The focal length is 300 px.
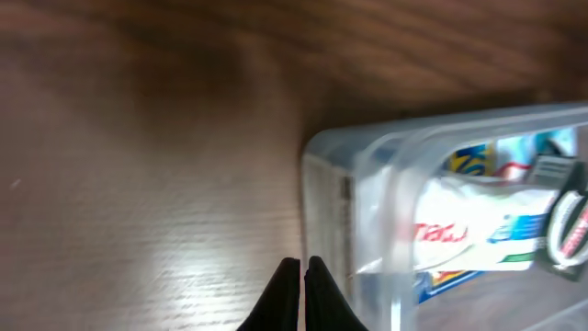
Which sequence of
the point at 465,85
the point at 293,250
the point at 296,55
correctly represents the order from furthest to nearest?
1. the point at 465,85
2. the point at 293,250
3. the point at 296,55

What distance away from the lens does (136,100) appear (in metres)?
0.139

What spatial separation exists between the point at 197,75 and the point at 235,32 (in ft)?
0.096

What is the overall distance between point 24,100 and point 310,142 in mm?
133

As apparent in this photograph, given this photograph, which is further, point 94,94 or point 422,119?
point 422,119

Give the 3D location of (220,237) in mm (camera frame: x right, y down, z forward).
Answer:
(-41, 40, 165)

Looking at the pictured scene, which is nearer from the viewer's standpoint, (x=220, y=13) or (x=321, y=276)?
(x=321, y=276)

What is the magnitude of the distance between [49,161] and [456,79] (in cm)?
24.0

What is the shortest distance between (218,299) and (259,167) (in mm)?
80

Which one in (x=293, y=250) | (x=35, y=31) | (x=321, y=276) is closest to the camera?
(x=321, y=276)

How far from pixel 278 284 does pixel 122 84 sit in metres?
0.119

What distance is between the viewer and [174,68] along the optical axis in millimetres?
142

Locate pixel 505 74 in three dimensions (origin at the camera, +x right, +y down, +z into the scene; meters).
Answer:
(0.157, -0.069, 0.221)

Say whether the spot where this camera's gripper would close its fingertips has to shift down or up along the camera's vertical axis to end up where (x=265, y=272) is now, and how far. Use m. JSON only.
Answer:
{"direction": "down", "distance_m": 0.030}

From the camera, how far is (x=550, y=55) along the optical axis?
235 millimetres

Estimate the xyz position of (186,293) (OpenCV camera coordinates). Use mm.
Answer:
(-61, 70, 164)

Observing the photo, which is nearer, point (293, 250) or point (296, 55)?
point (296, 55)

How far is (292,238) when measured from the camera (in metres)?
0.181

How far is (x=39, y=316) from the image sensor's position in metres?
0.140

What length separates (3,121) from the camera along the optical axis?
0.123 metres

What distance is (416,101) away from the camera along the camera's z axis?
0.197 metres

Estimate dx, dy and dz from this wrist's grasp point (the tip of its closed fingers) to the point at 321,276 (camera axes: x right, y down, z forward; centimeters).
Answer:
(0.8, -0.5, -1.8)

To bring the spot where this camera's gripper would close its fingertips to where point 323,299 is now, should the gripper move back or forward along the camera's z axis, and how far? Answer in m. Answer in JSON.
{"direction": "back", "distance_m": 0.030}

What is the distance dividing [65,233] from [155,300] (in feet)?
0.183

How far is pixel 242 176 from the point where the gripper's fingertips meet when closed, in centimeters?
7.9

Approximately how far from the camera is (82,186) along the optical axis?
0.137 m

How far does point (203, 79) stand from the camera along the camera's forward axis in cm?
14.8
